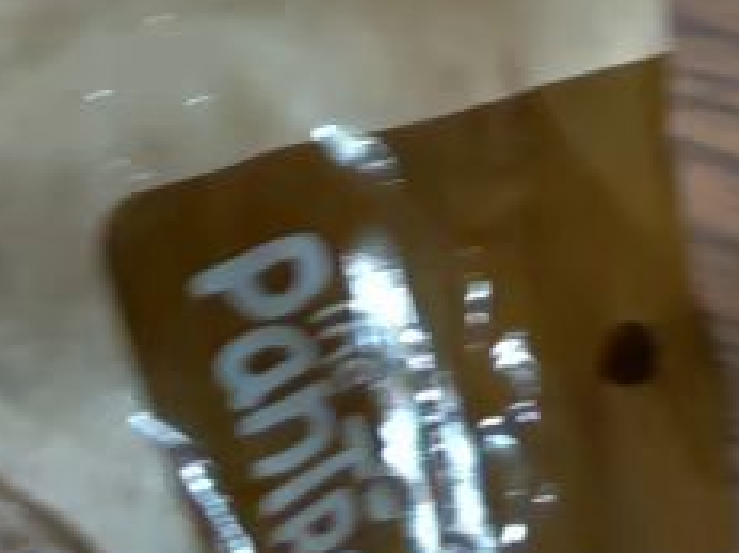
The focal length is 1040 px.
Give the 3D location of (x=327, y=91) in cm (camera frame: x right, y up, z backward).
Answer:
(-0.4, 2.0, -11.1)

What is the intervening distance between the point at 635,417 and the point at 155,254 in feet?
0.202

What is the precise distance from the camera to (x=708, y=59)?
115mm

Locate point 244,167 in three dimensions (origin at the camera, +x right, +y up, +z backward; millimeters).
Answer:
(-14, 12, -113)

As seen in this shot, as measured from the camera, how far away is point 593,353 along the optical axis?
0.407 feet

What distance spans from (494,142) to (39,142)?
5.0cm

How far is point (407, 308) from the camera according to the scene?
117 millimetres

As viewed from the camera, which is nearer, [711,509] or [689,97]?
[689,97]

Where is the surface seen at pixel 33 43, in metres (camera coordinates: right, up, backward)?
(-0.036, 0.025, -0.111)

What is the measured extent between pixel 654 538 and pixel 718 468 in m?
0.012

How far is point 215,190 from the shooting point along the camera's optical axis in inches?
4.48

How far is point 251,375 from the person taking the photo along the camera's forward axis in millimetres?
120

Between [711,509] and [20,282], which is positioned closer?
[20,282]

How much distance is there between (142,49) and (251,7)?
0.041 ft

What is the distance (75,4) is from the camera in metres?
0.109

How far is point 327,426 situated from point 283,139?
0.034 m

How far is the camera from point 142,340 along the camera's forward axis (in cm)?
11.9

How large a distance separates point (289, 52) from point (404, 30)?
0.013 metres

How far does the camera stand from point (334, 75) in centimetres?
11.1

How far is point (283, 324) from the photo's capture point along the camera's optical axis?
0.117 metres
